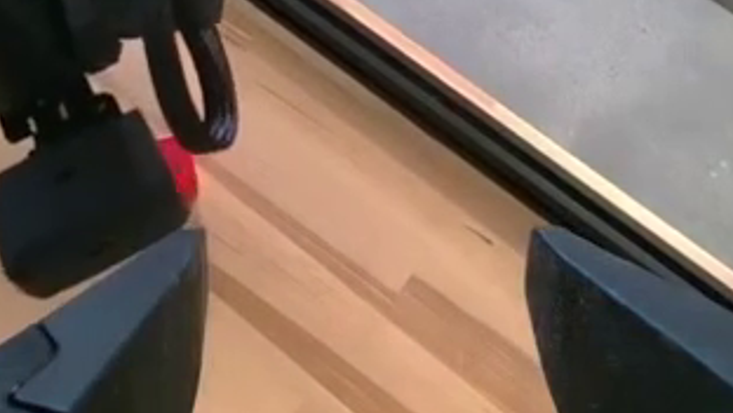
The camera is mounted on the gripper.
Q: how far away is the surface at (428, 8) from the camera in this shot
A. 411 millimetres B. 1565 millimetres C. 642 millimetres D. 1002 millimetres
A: B.
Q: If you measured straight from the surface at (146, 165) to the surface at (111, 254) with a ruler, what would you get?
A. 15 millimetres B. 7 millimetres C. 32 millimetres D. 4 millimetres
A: C.
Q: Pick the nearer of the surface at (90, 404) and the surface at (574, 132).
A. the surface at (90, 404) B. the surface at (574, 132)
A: A.
